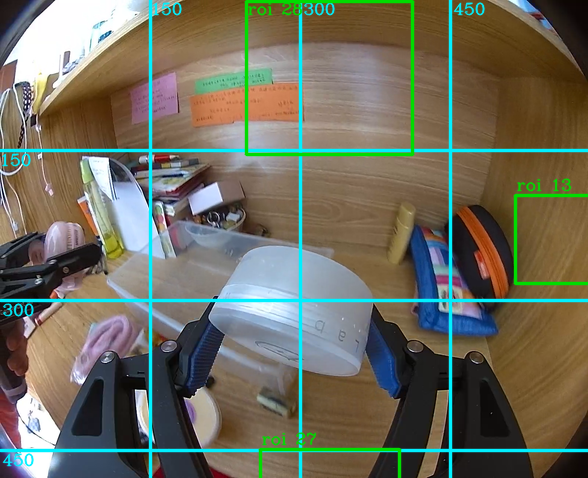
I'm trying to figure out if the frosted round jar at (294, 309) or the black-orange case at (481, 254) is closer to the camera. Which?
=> The frosted round jar.
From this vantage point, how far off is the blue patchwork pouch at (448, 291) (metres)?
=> 0.218 metres.
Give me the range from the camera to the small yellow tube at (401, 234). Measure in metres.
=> 0.318 metres.
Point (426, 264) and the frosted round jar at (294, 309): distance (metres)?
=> 0.262 metres.
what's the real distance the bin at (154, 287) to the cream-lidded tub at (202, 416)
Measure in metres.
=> 0.254 metres.
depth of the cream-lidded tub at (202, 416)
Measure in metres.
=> 0.126 metres.
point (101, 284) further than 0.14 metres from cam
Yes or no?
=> Yes.
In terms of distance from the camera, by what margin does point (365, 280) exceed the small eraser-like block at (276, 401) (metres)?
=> 0.160 metres.
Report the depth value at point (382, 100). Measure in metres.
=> 0.260 metres.
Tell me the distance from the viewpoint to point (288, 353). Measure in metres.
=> 0.087 metres.
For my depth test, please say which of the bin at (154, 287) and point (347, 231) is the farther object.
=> Point (347, 231).
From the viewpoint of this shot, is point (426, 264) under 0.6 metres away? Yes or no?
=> Yes.
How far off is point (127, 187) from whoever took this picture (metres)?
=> 0.305 metres.
